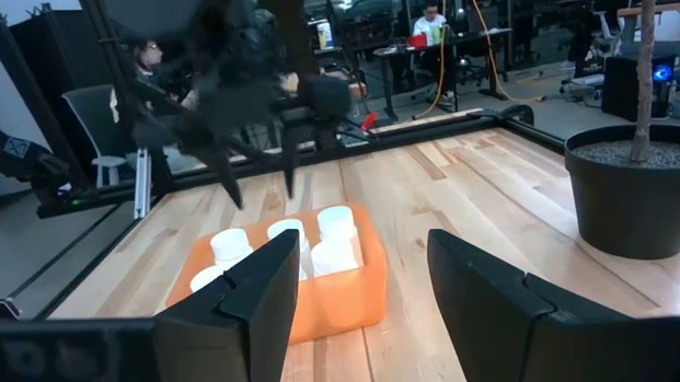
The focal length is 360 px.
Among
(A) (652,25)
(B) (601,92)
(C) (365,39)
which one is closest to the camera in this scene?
(A) (652,25)

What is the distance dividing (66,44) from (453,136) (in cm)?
384.5

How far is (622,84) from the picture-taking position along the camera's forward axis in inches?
108.06

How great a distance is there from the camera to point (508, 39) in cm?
374.1

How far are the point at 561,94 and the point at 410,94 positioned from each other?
148.1 centimetres

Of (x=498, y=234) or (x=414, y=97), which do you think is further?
(x=414, y=97)

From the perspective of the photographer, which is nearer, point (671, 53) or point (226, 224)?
point (226, 224)

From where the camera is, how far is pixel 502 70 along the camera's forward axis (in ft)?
12.55

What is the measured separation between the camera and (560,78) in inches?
151.74

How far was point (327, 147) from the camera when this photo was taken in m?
0.76

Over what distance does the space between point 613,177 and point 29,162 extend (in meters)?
0.93

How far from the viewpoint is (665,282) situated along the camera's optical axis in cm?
29.5

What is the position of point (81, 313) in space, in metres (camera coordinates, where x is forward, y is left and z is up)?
(0.405, 0.298, -0.141)

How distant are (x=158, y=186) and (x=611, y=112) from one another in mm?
3452

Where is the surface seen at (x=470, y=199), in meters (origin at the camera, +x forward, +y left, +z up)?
(0.483, -0.176, -0.012)

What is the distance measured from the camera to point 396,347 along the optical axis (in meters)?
0.28

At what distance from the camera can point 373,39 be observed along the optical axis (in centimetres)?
369.9

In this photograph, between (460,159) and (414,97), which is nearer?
(460,159)

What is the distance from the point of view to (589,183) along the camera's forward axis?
320mm

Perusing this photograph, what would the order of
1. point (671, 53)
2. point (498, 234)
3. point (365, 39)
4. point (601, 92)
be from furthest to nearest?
1. point (365, 39)
2. point (601, 92)
3. point (671, 53)
4. point (498, 234)

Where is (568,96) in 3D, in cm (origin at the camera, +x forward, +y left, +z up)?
(347.3, -224.4, 92.3)

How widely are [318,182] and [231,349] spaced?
600mm

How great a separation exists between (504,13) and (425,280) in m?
4.08
